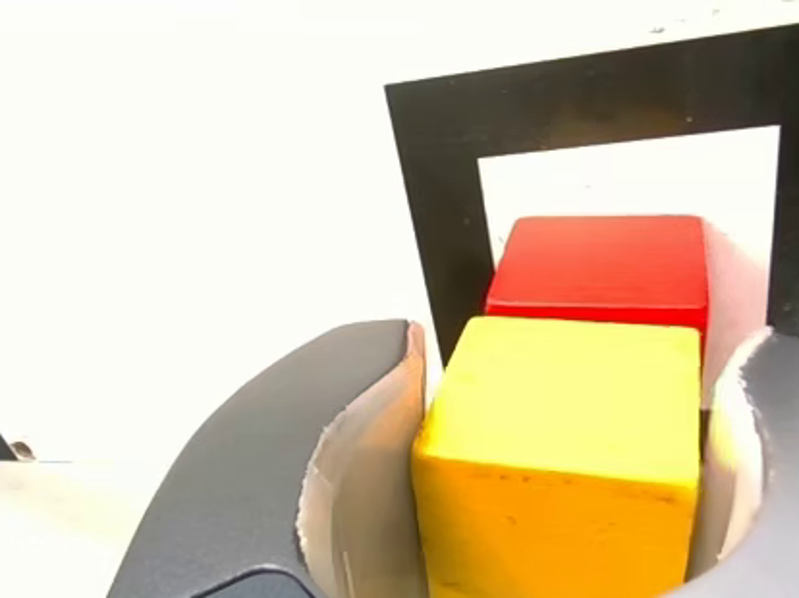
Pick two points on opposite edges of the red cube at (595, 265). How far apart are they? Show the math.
True size ≈ 4.1 cm
Edge pixels: (502, 255), (708, 279)
Size in pixels = √((708 − 502)² + (279 − 255)²) = 207 px
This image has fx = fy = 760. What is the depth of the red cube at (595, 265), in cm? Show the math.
Depth = focal length × true size / size in pixels = 760 × 4.1 / 207 = 15.1 cm
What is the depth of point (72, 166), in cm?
19.5
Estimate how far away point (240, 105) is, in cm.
17.3
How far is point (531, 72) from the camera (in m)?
0.154
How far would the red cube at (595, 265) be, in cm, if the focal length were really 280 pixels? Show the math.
Depth = focal length × true size / size in pixels = 280 × 4.1 / 207 = 5.5 cm
